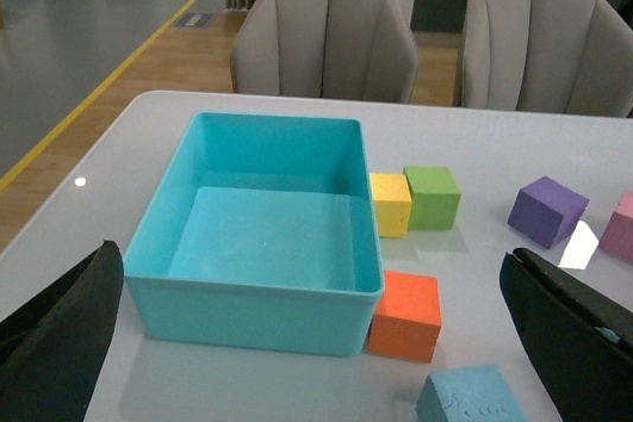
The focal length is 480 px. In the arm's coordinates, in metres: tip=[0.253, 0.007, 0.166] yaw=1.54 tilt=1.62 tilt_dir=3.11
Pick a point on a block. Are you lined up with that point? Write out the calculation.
Block: pixel (465, 404)
Going straight down, the gripper lands: below the image
Gap right in the image ≈ 0.150 m
Gap up in the image ≈ 0.158 m
Image right, in the arm's axes = (cos(yaw), sin(yaw)) = (cos(1.54), sin(1.54)) = (0.031, 1.000)
Image up, in the arm's axes = (-sin(yaw), cos(yaw)) = (-1.000, 0.031)
Move = gap right × image right + gap up × image up = 0.150 × (0.031, 1.000) + 0.158 × (-1.000, 0.031) = (-0.153, 0.155) m
Goal = tip + move = (0.253, 0.007) + (-0.153, 0.155) = (0.100, 0.162) m
Length of the move = √((-0.153)² + 0.155²) = 0.218 m
Lined up (within 0.02 m)? 0.218 ≥ 0.02, so no
